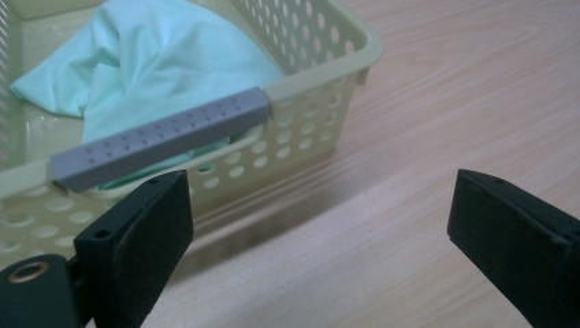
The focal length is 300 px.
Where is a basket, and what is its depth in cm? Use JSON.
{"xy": [323, 47], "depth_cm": 18.0}
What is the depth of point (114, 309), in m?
0.061
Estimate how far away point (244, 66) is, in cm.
22.4
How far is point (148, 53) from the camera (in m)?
0.194
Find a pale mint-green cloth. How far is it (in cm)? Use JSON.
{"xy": [157, 58], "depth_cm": 18.4}
